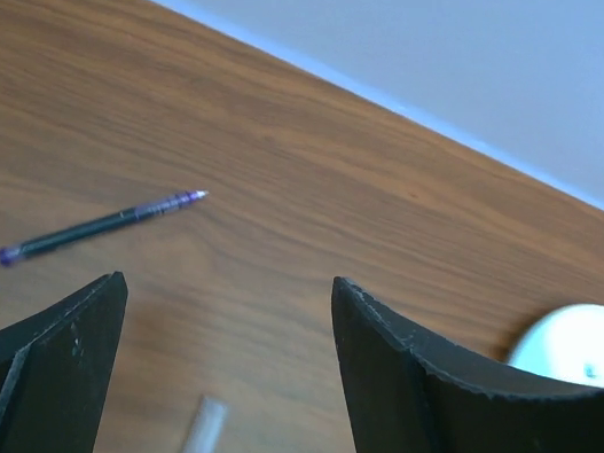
Prompt: How far away is the dark purple pen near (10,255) from the hand's fingertips?
[A] 1.5 in
[B] 3.0 in
[C] 6.1 in
Response: C

